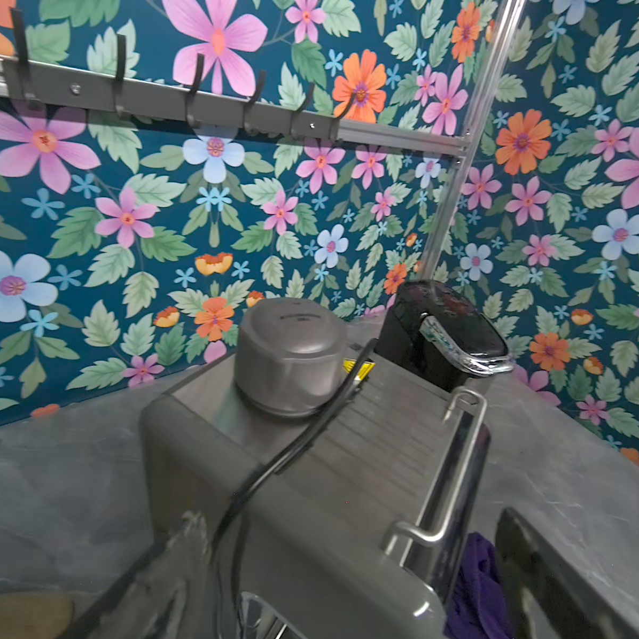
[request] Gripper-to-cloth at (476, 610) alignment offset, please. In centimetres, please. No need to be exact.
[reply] Right 12 cm / down 33 cm.
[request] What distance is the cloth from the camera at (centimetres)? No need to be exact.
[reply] 37 cm.
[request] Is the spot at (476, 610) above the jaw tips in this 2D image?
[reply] No.
